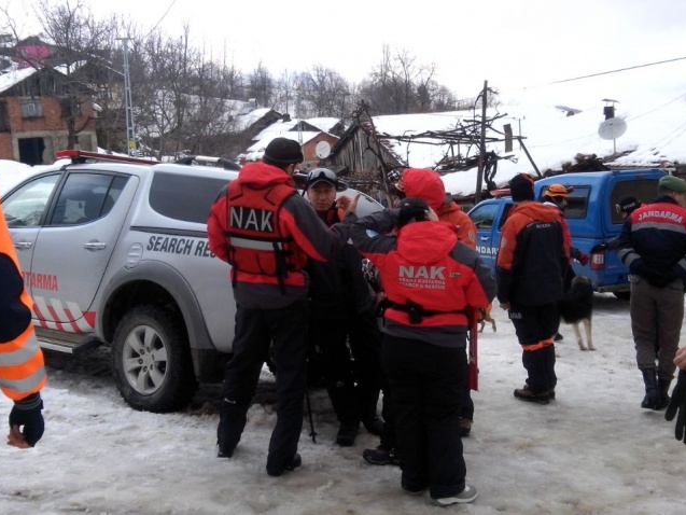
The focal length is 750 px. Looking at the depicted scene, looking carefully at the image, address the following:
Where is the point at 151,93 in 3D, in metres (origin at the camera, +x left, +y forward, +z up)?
(8.55, 33.63, 7.33)

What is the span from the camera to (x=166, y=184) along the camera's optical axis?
19.1 ft

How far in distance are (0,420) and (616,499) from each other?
13.7ft

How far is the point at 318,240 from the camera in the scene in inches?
177

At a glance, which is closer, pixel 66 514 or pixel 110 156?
pixel 66 514

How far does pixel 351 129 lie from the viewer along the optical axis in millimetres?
27173

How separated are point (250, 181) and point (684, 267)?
11.5ft

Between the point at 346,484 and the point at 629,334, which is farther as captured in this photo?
the point at 629,334

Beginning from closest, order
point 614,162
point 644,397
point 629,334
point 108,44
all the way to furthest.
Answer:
1. point 644,397
2. point 629,334
3. point 614,162
4. point 108,44

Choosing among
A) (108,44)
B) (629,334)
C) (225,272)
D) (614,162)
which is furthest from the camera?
(108,44)

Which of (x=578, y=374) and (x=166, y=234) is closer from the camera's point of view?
(x=166, y=234)

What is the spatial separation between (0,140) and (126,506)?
141 feet

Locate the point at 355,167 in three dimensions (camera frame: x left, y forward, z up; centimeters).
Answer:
(-53, 3045, 366)

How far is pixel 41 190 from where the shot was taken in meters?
6.68

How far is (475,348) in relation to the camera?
16.9 ft

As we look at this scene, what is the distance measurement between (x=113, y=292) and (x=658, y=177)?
8713mm

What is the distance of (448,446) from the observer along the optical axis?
13.6ft

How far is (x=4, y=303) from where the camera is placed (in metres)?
2.46

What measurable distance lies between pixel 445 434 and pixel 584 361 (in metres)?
4.14

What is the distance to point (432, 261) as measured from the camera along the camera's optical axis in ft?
13.4

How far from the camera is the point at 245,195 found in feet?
14.9

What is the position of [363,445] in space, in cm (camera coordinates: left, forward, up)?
(-14, 515, -129)

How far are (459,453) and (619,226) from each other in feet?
24.7
